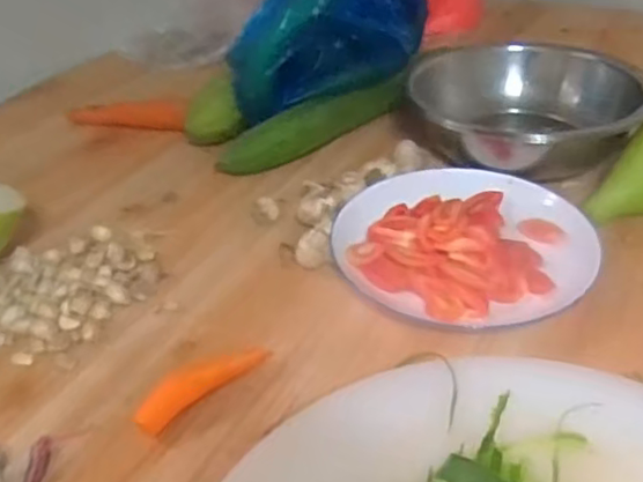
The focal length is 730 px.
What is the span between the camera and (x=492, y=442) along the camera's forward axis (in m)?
0.486

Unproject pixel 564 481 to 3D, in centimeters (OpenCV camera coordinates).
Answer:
(15.6, 15.4, 46.6)

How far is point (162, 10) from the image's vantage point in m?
1.181

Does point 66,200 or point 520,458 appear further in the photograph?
point 66,200

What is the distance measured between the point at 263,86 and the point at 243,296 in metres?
0.283

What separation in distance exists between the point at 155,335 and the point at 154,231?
0.162 meters

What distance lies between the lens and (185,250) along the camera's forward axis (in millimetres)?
740

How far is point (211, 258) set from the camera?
2.387 ft

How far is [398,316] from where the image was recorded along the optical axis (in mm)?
629

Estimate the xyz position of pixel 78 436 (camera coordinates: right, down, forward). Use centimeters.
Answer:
(-17.7, 14.2, 54.8)

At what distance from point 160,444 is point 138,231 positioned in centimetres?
28.1

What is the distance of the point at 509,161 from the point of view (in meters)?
0.813

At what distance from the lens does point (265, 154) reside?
86.6cm

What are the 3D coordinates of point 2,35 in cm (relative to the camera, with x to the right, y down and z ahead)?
(-46.9, -30.4, 108.7)

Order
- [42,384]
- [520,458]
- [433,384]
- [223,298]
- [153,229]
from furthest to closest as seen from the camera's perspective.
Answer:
[153,229]
[223,298]
[42,384]
[433,384]
[520,458]

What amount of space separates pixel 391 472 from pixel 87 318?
31.4 cm

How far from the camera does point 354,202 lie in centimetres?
72.9

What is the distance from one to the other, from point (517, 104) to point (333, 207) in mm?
312

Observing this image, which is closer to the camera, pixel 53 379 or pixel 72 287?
pixel 53 379

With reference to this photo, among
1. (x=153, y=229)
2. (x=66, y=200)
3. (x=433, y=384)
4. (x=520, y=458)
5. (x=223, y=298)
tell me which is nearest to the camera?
(x=520, y=458)

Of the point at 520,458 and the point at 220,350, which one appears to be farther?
the point at 220,350

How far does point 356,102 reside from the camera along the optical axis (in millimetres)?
900

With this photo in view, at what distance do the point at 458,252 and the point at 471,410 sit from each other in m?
0.178
